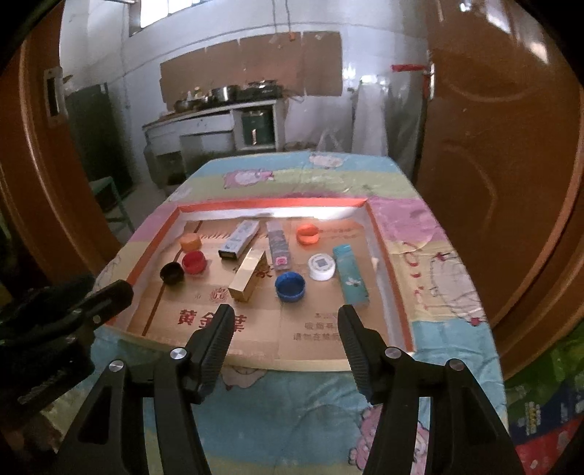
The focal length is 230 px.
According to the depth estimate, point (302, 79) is 1.558 m from the camera.
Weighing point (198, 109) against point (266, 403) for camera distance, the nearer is point (266, 403).
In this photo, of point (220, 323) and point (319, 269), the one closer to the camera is point (220, 323).
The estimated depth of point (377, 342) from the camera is 0.083 m.
